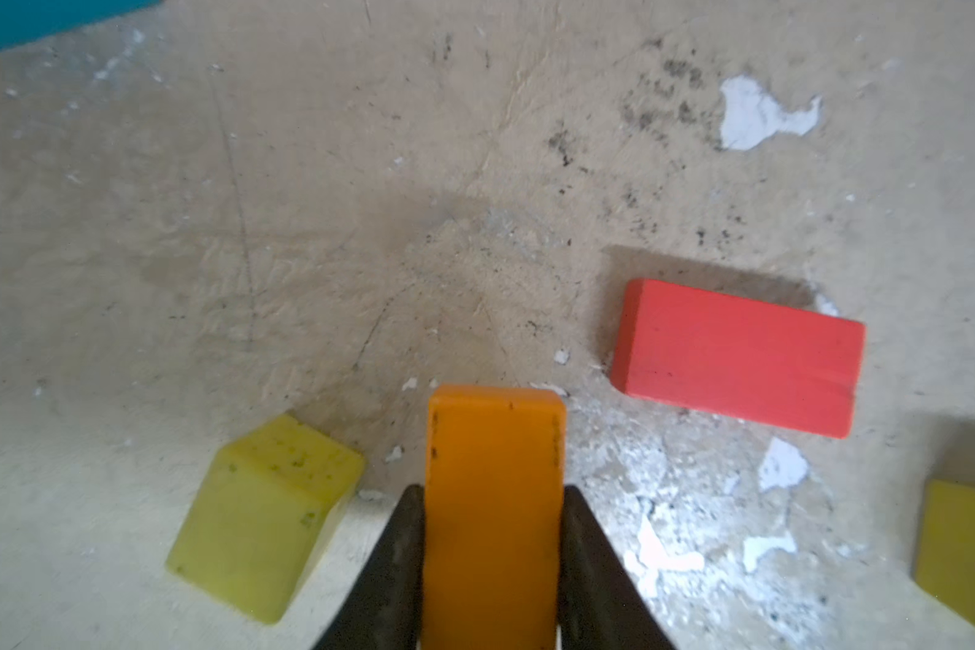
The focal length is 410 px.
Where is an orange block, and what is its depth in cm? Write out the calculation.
Location: (494, 429)
Edge pixels: (425, 517), (559, 522)
Apparent size = √((559 − 425)² + (522 − 517)²) = 134 px
Physical size ≈ 2.7 cm
Depth = focal length × physical size / apparent size = 410 × 2.7 / 134 = 8.3 cm
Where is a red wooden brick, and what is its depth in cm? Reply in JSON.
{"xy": [711, 352], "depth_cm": 10.8}
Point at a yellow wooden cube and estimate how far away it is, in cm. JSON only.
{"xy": [281, 477], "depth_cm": 9.7}
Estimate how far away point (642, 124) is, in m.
0.126
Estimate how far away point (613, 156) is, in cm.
12.5
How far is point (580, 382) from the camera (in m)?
0.123
